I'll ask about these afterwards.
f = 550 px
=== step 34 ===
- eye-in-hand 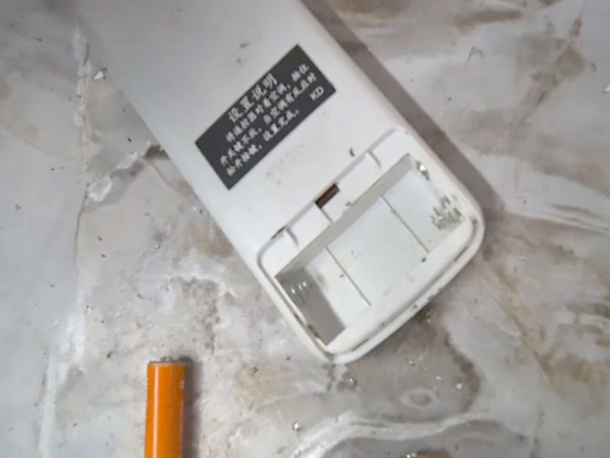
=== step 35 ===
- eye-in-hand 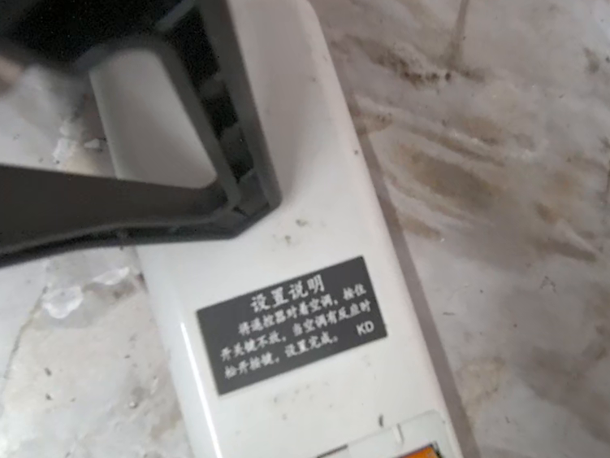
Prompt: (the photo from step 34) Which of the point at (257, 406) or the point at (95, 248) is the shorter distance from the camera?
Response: It looks like the point at (257, 406) is nearer.

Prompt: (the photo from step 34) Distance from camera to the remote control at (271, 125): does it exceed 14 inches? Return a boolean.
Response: False

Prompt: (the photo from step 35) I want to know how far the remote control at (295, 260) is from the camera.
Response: Approximately 4.6 inches.

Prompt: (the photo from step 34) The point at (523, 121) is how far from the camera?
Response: Looks like 5.8 inches.

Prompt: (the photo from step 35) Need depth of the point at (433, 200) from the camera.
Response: It's 5.6 inches away.

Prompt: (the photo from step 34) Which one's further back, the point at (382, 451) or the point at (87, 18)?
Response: The point at (87, 18) is more distant.

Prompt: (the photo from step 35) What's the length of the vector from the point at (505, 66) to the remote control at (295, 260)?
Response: Around 3.3 inches.

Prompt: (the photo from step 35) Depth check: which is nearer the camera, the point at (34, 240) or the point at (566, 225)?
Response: Going with the point at (34, 240).

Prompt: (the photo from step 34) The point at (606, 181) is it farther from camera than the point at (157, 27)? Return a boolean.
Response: False

